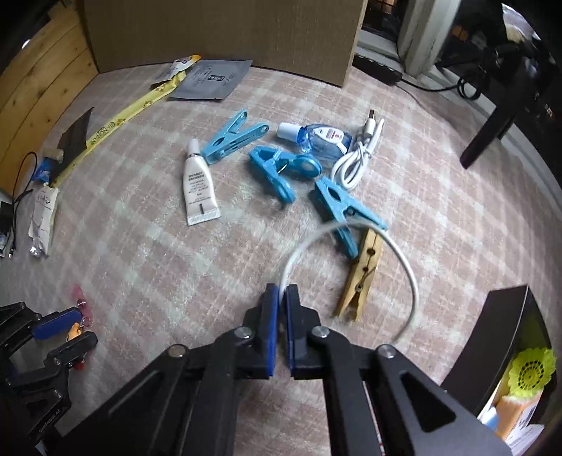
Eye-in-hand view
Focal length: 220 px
Q1. does the spot at x=258, y=156 exceed 8 centimetres in distance from the camera
True or false?
A1. True

Q2. does the spot at x=324, y=87 exceed 10 centimetres in distance from the camera
True or false?
A2. True

Q3. does the spot at x=432, y=112 exceed 30 centimetres in distance from the camera
True or false?
A3. False

Q4. does the spot at x=276, y=274 exceed 8.7 centimetres in distance from the camera
True or false?
A4. True

Q5. does the spot at x=392, y=203 exceed 30 centimetres in distance from the camera
True or false?
A5. False

